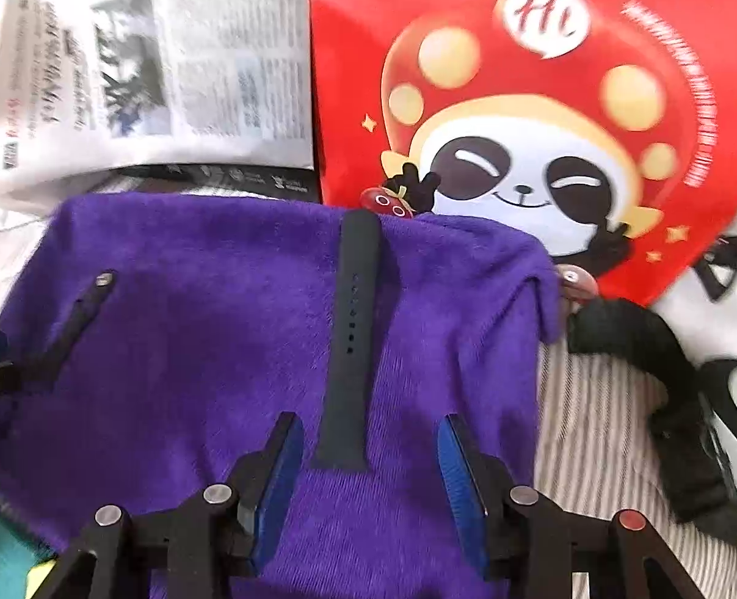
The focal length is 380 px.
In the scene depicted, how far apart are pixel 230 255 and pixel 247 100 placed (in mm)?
94

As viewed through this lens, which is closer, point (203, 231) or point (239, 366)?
point (239, 366)

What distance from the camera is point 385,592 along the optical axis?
12.9 cm

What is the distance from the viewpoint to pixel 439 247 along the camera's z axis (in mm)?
192

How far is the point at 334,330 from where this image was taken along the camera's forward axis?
0.19 m

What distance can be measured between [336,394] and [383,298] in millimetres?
56

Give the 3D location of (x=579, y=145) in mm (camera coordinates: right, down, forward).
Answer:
(93, -70, 138)

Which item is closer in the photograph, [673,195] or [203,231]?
[673,195]

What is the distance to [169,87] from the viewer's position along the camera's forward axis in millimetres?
175

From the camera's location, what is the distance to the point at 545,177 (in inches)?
6.24

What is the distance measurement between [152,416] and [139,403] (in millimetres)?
12

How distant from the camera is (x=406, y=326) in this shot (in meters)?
0.20

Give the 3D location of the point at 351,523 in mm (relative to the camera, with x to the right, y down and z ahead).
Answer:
(-8, 100, 147)

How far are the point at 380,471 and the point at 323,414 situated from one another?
0.04 meters

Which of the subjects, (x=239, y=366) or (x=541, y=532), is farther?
(x=239, y=366)

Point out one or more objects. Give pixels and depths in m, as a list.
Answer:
- purple plush cloth (217, 341): 0.193 m
- red panda bag (544, 94): 0.128 m

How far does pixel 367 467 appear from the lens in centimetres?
16.1

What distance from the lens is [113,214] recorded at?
216mm
